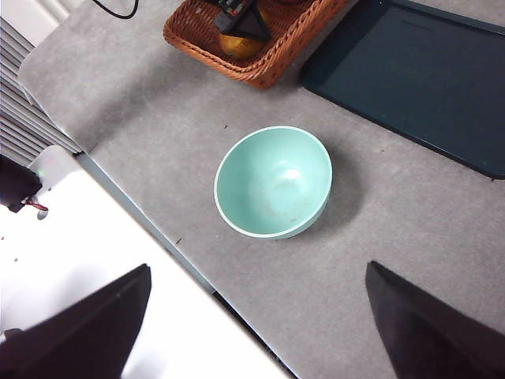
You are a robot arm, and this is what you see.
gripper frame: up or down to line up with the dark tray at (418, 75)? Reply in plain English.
Move the gripper up.

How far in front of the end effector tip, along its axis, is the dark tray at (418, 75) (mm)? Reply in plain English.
Still 313 mm.

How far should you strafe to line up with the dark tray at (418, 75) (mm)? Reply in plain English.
My estimate is 178 mm right.

